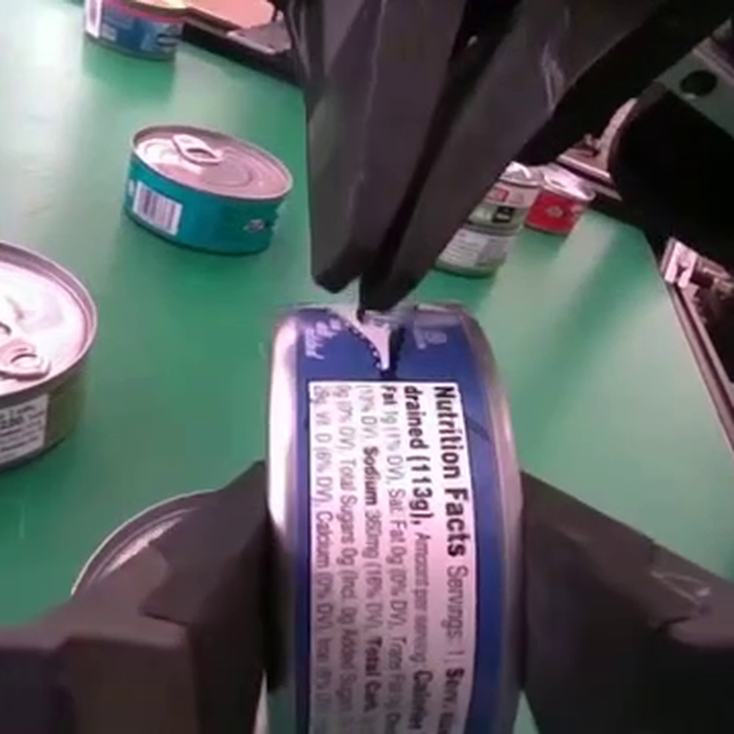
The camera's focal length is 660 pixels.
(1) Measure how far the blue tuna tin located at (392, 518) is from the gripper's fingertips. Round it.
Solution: Something like 0.03 meters.
